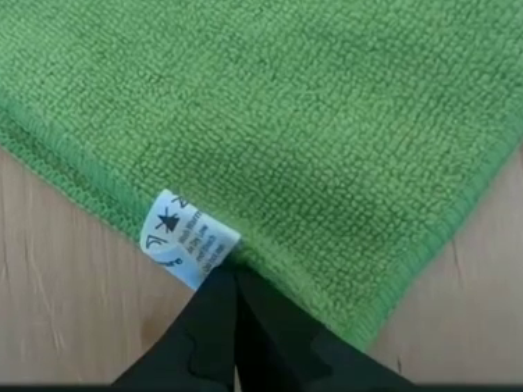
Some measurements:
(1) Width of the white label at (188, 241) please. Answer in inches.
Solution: It's about 0.8 inches across.
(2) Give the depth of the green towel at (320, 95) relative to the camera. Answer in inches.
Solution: Estimated at 4.1 inches.
